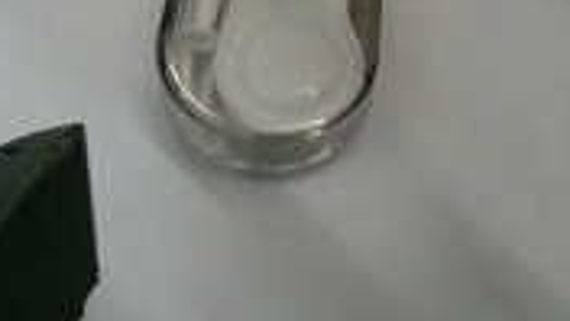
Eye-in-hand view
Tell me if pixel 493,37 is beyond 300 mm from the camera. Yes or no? no
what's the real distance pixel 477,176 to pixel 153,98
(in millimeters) 64
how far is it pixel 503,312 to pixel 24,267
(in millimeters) 82
